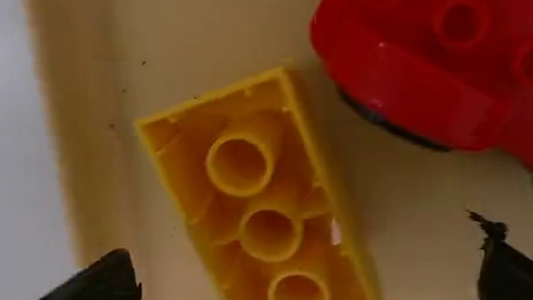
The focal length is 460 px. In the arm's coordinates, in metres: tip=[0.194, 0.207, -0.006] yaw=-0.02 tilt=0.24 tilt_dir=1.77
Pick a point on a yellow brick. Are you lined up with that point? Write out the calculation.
Yellow brick: at (345, 258)
Going straight down, the gripper lands at: (308, 261)
Offset right in the picture ~ 0.008 m
Offset up in the picture ~ -0.001 m
Picture right, in the arm's axes = (cos(yaw), sin(yaw)) = (cos(-0.02), sin(-0.02)) = (1.000, -0.020)
Picture up, in the arm's axes = (-sin(yaw), cos(yaw)) = (0.020, 1.000)
Move = offset right * picture right + offset up * picture up = 0.008 * (1.000, -0.020) + (-0.001) * (0.020, 1.000) = (0.008, -0.001) m
Target = tip + move = (0.194, 0.207) + (0.008, -0.001) = (0.202, 0.206) m
Length of the move = sqrt(0.008**2 + (-0.001)**2) = 0.008 m
Lined up (within 0.02 m)? 0.008 < 0.02, so yes
